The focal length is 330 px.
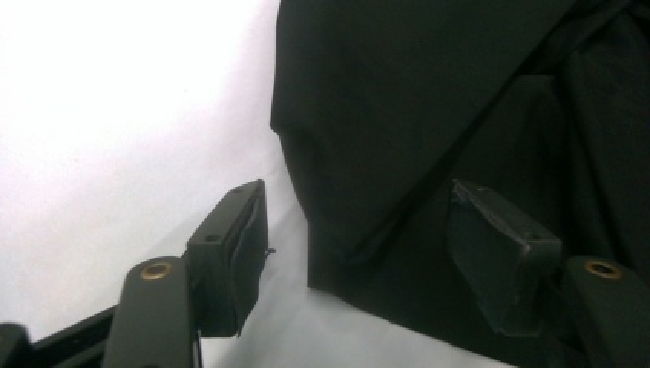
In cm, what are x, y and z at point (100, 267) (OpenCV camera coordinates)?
(-7.4, 2.7, 10.8)

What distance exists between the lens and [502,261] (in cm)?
7.1

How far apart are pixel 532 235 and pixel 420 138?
0.073 meters

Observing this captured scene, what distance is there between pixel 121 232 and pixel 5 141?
67 mm

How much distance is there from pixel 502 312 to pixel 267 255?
72mm

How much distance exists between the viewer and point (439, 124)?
13.9 cm

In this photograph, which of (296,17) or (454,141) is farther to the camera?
(296,17)

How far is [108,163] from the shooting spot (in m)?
0.129

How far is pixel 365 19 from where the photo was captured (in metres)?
0.165

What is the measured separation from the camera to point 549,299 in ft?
0.204

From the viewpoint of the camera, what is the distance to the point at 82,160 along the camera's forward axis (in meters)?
0.129

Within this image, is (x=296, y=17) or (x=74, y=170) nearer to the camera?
(x=74, y=170)

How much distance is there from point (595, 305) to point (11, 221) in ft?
0.536

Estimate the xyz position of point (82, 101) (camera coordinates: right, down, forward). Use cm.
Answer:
(-10.6, -3.6, 14.4)

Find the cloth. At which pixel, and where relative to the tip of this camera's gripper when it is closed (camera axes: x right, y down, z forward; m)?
(399,115), offset (0.022, -0.037, 0.029)

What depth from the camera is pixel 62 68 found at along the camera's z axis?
154 mm

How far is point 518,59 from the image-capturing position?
167 mm

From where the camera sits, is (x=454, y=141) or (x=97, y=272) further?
(x=454, y=141)
